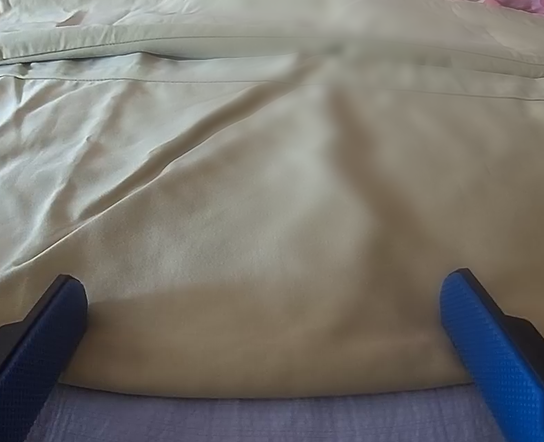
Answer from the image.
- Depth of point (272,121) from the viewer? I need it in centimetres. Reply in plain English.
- The z-distance from the camera to point (272,121) is 19.0 centimetres.
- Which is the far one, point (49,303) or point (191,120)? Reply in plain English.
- In terms of distance to the camera, between point (49,303) and point (191,120) the larger belongs to point (191,120).
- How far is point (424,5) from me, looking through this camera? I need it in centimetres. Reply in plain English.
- From the viewpoint of this photo, point (424,5) is 32.2 centimetres away.
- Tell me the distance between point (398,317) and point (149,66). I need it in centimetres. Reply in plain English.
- The 3D distance between point (398,317) and point (149,66) comes to 19.9 centimetres.
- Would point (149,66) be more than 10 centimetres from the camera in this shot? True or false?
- True.
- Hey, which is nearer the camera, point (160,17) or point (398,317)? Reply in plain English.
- In the comparison between point (160,17) and point (398,317), the closer to the camera is point (398,317).
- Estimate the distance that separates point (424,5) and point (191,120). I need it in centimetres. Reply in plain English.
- A string stretched from point (424,5) to point (191,120) would measure 26.1 centimetres.
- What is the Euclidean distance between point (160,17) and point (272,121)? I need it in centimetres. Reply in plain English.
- As the crow flies, point (160,17) to point (272,121) is 15.6 centimetres.
